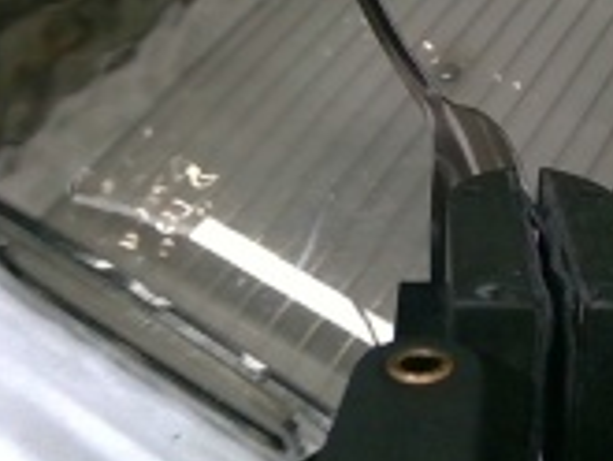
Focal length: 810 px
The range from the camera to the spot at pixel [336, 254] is 227 millimeters.
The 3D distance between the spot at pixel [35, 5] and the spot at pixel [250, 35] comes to 75 millimeters.
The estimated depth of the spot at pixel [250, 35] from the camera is 277 millimeters.
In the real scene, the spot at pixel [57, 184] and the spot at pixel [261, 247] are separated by 67 millimeters, point to point.
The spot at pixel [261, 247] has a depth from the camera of 233 millimeters.
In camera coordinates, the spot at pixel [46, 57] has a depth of 233 millimeters.
